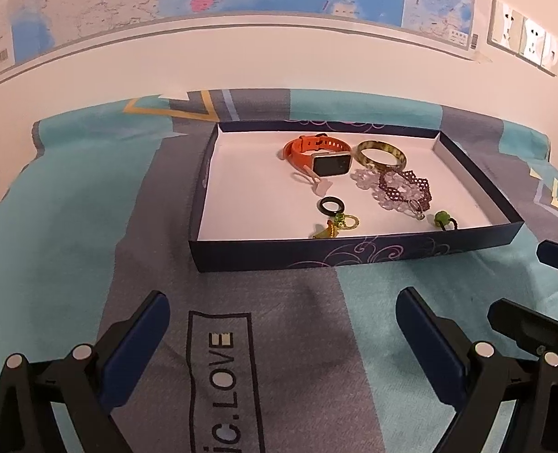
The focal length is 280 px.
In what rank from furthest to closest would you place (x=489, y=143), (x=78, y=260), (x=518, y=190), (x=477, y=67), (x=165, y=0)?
(x=489, y=143), (x=477, y=67), (x=518, y=190), (x=165, y=0), (x=78, y=260)

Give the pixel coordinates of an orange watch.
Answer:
(316, 153)

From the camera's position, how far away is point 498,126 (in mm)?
394

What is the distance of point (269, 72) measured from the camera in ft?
1.15

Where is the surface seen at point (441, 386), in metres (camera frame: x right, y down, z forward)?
(0.050, 0.051, 0.067)

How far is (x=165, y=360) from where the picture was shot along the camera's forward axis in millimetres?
143

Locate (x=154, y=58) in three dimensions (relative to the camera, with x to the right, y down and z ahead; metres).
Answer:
(-0.177, -0.232, 0.315)

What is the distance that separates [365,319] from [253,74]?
1.106 feet

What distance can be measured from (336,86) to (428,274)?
0.977ft

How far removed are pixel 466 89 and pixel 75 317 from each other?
1.962 ft

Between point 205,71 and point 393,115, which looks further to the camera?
point 393,115

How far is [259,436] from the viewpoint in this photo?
11.7 cm

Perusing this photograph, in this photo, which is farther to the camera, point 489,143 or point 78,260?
point 489,143

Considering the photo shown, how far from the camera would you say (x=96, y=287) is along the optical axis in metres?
0.17

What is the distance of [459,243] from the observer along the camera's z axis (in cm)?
19.9

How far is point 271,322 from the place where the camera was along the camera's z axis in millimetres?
169

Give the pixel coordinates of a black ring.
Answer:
[330,206]

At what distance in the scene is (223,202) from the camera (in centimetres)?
24.4

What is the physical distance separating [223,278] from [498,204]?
0.28 m

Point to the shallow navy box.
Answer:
(353, 253)
